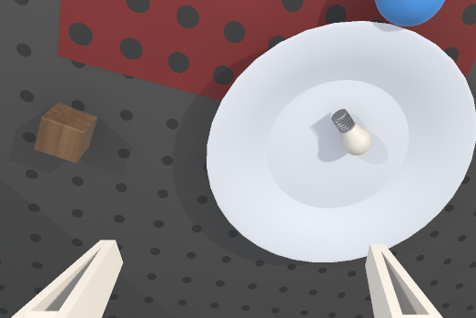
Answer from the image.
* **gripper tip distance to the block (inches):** 7.0
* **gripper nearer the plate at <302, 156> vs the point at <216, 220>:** plate
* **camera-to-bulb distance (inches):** 9.6
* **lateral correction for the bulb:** right
